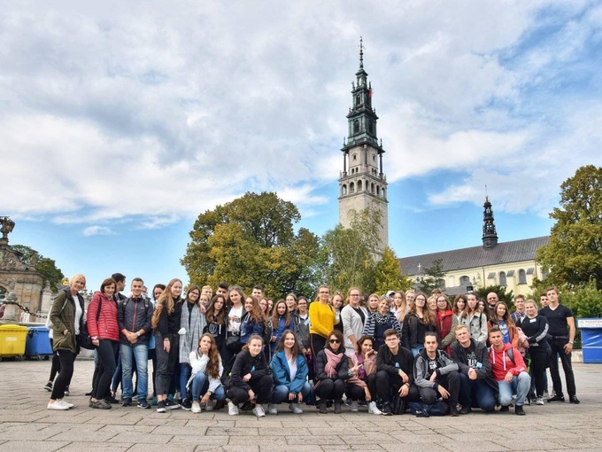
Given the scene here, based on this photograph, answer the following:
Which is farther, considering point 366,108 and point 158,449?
point 366,108

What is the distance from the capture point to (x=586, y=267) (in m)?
33.4

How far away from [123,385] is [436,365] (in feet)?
15.0

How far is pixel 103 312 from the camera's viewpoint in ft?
22.7

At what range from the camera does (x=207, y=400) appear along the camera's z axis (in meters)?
6.78

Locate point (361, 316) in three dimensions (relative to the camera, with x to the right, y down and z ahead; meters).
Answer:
(1.03, 1.54, 8.17)

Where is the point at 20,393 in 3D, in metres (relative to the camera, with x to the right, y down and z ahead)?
(-4.62, 2.75, 7.94)

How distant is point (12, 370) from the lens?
12.5 meters

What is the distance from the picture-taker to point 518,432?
16.9 ft

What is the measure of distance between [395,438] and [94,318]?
4.45m

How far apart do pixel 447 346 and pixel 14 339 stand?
14.3m

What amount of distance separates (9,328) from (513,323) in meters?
15.1

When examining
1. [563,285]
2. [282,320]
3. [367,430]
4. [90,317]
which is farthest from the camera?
[563,285]

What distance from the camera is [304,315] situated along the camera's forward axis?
824 cm

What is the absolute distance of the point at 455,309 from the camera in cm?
826

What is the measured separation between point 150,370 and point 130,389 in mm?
7760

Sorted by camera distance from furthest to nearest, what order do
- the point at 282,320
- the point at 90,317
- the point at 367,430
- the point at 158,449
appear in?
the point at 282,320
the point at 90,317
the point at 367,430
the point at 158,449

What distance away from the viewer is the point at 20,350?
15.8 meters

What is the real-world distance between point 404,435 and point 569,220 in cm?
3610

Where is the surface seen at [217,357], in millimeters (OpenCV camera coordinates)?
(-1214, 1910, 6986)

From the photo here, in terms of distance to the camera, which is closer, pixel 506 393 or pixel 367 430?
pixel 367 430

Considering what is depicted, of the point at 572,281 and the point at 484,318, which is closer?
the point at 484,318

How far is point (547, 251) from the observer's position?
3535 cm
